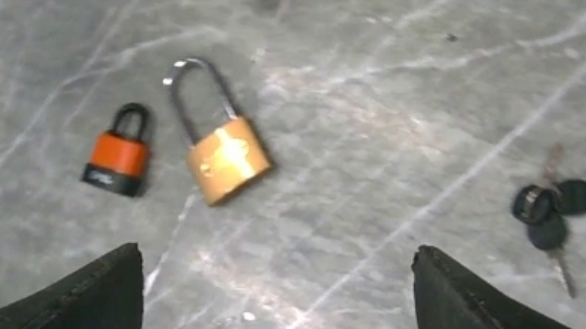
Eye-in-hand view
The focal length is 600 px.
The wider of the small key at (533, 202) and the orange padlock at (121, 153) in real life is the orange padlock.
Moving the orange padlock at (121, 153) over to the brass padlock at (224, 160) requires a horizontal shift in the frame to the right.
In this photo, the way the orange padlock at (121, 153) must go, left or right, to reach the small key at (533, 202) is right.
